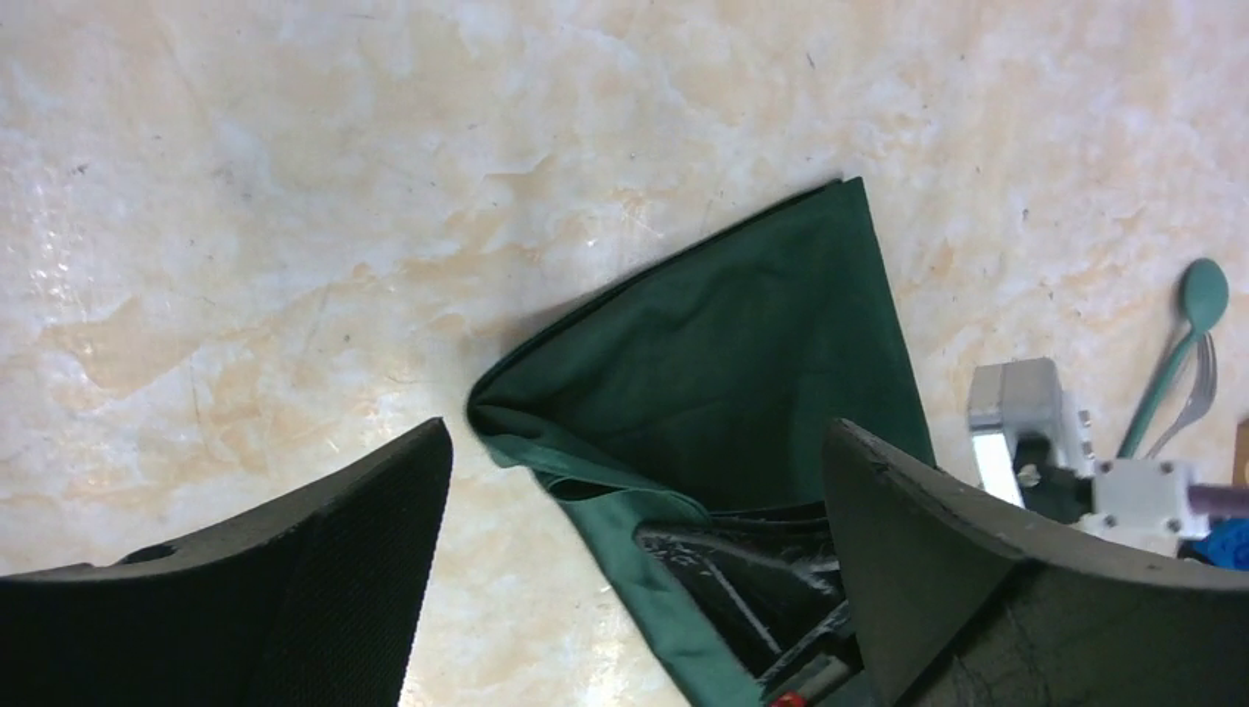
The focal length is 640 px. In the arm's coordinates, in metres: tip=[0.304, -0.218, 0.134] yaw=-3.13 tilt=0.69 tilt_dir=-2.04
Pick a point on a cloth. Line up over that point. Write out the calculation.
Cloth: pixel (662, 405)
Spot straight below the gripper: (527, 327)
Offset right in the picture ≈ 0.060 m
Offset up in the picture ≈ -0.040 m
Picture right, in the arm's axes = (cos(yaw), sin(yaw)) = (cos(-3.13), sin(-3.13)) = (-1.000, -0.012)
Picture up, in the arm's axes = (-sin(yaw), cos(yaw)) = (0.012, -1.000)
Move = offset right × picture right + offset up × picture up = 0.060 × (-1.000, -0.012) + (-0.040) × (0.012, -1.000) = (-0.060, 0.039) m
Target = tip + move = (0.304, -0.218) + (-0.060, 0.039) = (0.244, -0.179) m
Distance to move = √((-0.060)² + 0.039²) = 0.072 m
Lined up to begin with (within 0.02 m)? 0.072 ≥ 0.02, so no
